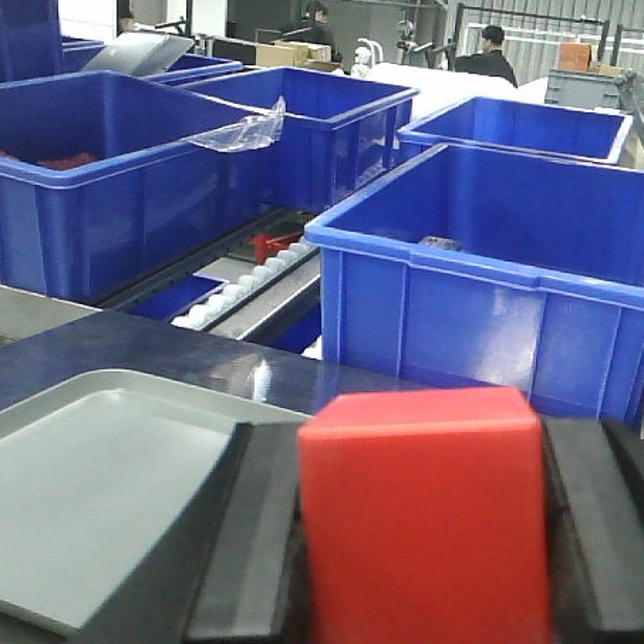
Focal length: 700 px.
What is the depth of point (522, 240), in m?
1.110
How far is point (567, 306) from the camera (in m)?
0.661
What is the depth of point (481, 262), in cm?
66.9
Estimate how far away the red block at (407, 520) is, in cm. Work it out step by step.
True size ~ 3.1 cm
Endpoints: (305, 526), (548, 513)
Size in pixels = sqrt((548 - 305)**2 + (526 - 513)**2) = 243 px
Distance = focal length * true size / size in pixels = 700 * 3.1 / 243 = 8.9 cm
